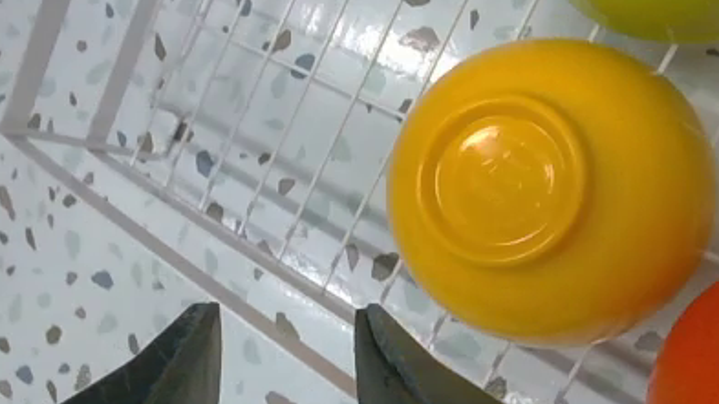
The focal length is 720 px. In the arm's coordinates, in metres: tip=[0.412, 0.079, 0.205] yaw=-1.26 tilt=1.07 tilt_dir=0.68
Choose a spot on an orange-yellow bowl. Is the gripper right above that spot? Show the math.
Orange-yellow bowl: pixel (551, 187)
Going straight down, the gripper lands at: (447, 311)
Gap right in the picture ≈ 0.035 m
Gap up in the picture ≈ 0.034 m
Picture right, in the arm's axes = (cos(yaw), sin(yaw)) = (cos(-1.26), sin(-1.26)) = (0.306, -0.952)
Picture up, in the arm's axes = (-sin(yaw), cos(yaw)) = (0.952, 0.306)
Move = gap right × picture right + gap up × picture up = 0.035 × (0.306, -0.952) + 0.034 × (0.952, 0.306) = (0.043, -0.023) m
Target = tip + move = (0.412, 0.079) + (0.043, -0.023) = (0.455, 0.056) m
Length of the move = √(0.043² + (-0.023)²) = 0.049 m
Lined up (within 0.02 m)? 0.049 ≥ 0.02, so no
